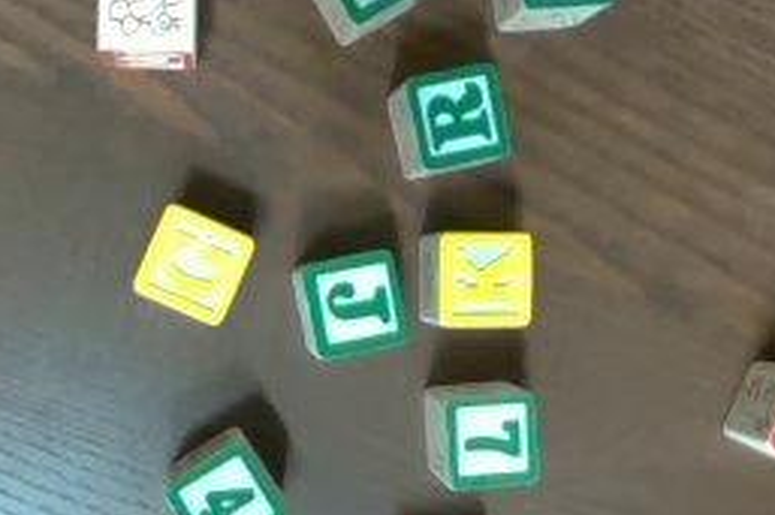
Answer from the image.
Does the yellow block at [188, 272] appear to the left or to the right of the green block at [351, 296] in the frame? Return JSON. -> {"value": "left"}
Hey, quick question: would the yellow block at [188, 272] be narrow enough for the gripper if the fingers open to 0.02 metres? Return JSON. -> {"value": false}
Would a finger opening of 0.082 metres be wide enough for the green block at [351, 296]? Return JSON. -> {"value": true}
